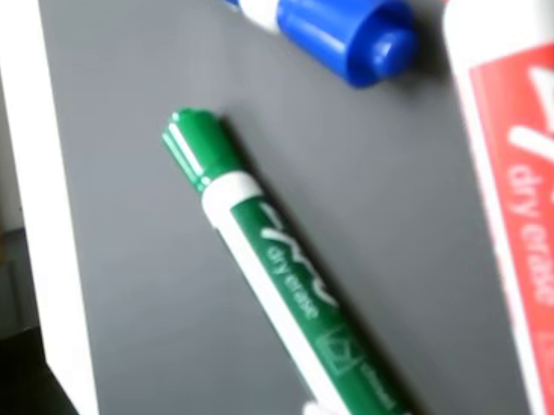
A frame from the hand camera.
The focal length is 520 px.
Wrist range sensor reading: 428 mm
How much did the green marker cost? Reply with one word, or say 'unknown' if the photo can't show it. Unknown
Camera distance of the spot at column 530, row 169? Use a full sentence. By my estimate, the spot at column 530, row 169 is 7.4 cm from the camera.
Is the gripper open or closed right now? Can't tell from this view
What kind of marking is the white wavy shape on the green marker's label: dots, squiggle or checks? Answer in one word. Squiggle
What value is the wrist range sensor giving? The wrist range sensor reads 428 mm.
